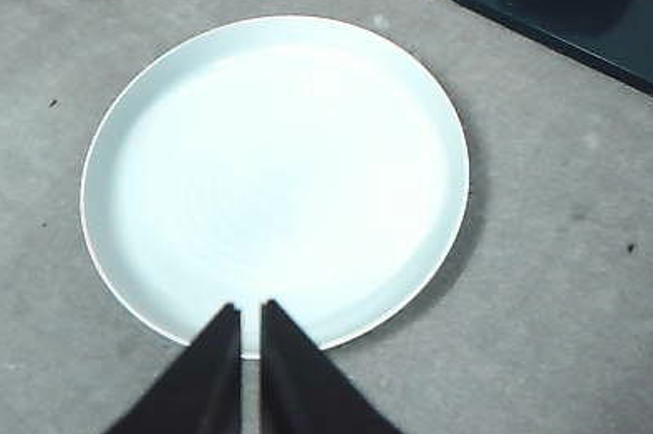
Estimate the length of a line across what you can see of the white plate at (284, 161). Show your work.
Actual size: about 18.4 cm
Edge pixels: (82, 211), (467, 158)
Size in the image = sqrt((467 - 82)^2 + (211 - 158)^2) = 389 px
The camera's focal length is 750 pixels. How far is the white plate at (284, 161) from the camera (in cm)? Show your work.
Distance from the camera = focal length * actual size / size in the image = 750 * 18.4 / 389 = 35.5 cm
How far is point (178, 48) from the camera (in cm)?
40.5
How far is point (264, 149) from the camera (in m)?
0.380
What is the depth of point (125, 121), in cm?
39.3
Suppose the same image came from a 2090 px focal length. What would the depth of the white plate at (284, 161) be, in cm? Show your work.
Distance from the camera = focal length * actual size / size in the image = 2090 * 18.4 / 389 = 98.9 cm
